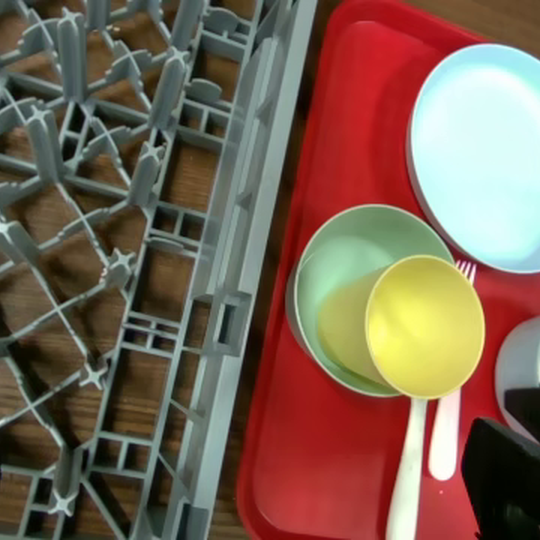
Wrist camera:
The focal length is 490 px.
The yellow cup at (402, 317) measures 8.4 cm across.
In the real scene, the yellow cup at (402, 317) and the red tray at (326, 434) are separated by 9.5 cm, point to point.
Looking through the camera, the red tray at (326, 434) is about 33.2 cm away.
